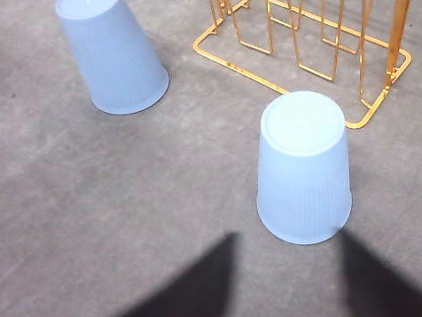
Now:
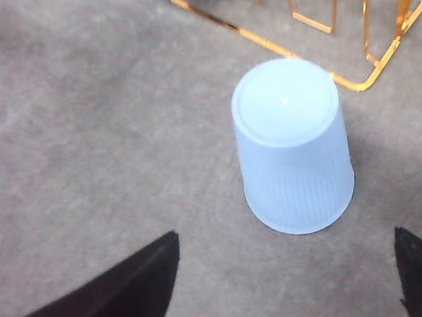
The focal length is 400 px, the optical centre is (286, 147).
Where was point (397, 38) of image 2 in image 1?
[386, 88]
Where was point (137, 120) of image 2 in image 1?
[164, 147]
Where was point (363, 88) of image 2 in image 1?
[359, 126]
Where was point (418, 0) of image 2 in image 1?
[404, 58]
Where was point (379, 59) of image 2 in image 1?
[371, 104]
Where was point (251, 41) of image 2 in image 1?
[263, 85]
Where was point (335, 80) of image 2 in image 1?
hidden
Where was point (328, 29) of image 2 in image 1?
[329, 78]
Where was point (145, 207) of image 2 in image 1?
[170, 219]
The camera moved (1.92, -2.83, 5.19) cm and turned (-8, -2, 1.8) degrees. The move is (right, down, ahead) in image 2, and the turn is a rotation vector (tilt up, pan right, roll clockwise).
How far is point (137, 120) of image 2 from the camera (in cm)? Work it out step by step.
Match in image 1: (164, 147)
Lens distortion: small
Corrected for the turn = (164, 147) rotated by (8, 2, -1.8) degrees = (177, 95)
Shift in x = 177 - 137 = 40 px
Pixels from centre = 177 - 286 = -109 px
Depth = (focal length * move right - pixels from centre * move ahead) / shift = (400 * 1.92 - (-109) * 5.19) / 40 = (768 - (-565.71)) / 40 = 1333.71 / 40 = 33.3 cm
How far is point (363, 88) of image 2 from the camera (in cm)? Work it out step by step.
Match in image 1: (359, 126)
Lens distortion: small
Corrected for the turn = (359, 126) rotated by (8, 2, -1.8) degrees = (373, 66)
Shift in y = 66 - 88 = -22 px
Pixels from centre = 66 - 147 = -81 px
Depth = (focal length * move down - pixels from centre * move ahead) / shift = (400 * (-2.83) - (-81) * 5.19) / (-22) = (-1132 - (-420.39)) / (-22) = -711.61 / (-22) = 32.3 cm
